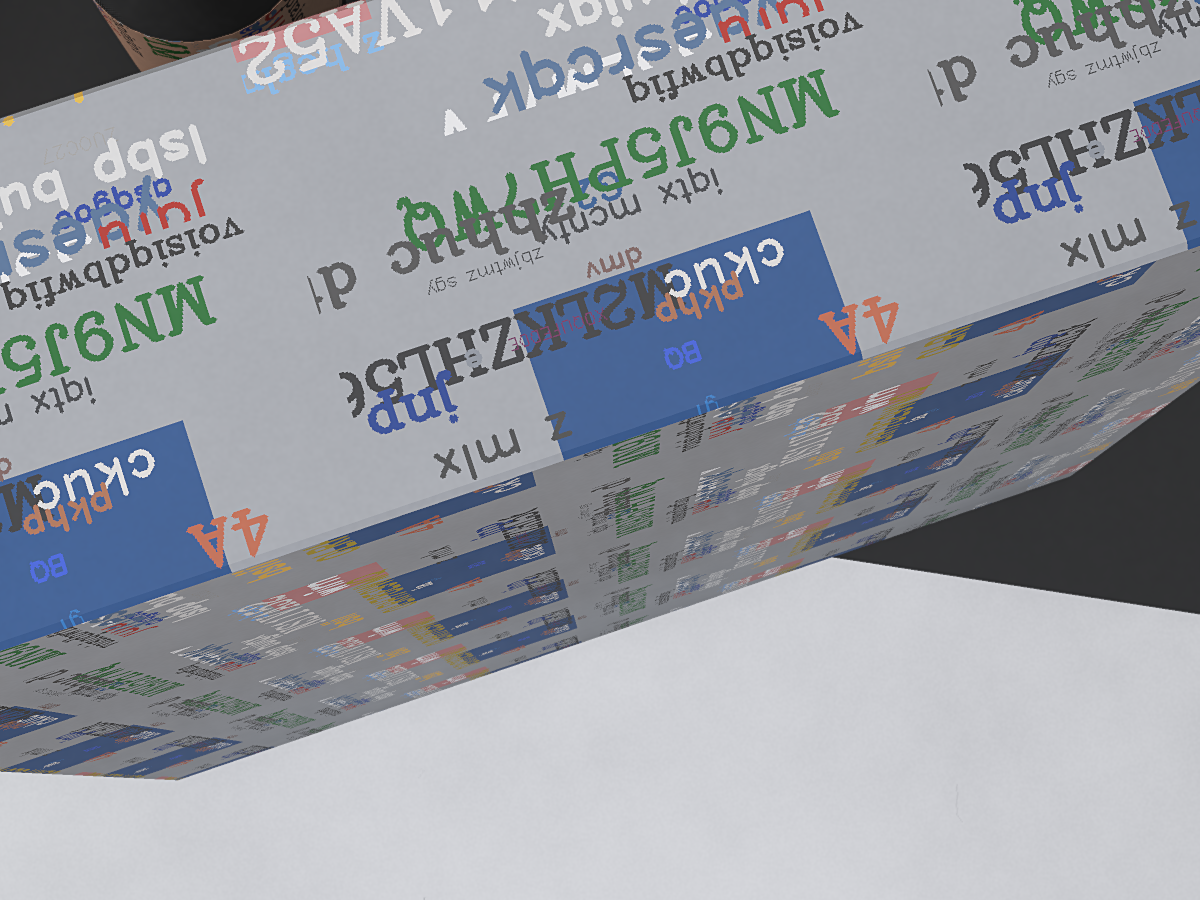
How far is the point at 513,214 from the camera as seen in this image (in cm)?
25.1

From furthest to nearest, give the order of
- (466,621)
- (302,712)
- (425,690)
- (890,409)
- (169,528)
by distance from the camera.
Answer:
(425,690) > (302,712) > (466,621) > (890,409) > (169,528)

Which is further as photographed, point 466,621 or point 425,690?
point 425,690

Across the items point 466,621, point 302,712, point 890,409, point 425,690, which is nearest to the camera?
point 890,409

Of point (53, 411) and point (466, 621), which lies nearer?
point (53, 411)

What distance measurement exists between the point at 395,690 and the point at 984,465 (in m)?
0.13

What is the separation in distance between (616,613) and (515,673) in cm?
5.4

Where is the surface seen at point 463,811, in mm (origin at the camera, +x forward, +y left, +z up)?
(509, 30, -80)

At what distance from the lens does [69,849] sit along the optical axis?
0.51m

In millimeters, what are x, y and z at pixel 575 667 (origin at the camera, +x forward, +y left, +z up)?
(514, 5, -48)

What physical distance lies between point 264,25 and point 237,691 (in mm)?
165

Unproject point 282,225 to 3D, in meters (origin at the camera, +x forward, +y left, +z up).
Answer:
(0.251, 0.034, 0.024)

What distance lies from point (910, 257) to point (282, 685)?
0.17 metres

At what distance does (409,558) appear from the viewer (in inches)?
11.11

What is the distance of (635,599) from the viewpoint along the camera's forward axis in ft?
1.47

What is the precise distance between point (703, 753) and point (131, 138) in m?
0.29

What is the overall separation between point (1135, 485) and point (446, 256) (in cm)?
30.1

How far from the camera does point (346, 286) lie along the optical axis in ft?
0.82

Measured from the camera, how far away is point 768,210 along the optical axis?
250 mm

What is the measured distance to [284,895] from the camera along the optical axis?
50.7 centimetres

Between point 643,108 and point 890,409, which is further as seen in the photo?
point 890,409

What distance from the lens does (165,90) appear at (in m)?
0.25

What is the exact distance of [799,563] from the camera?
50.0 cm
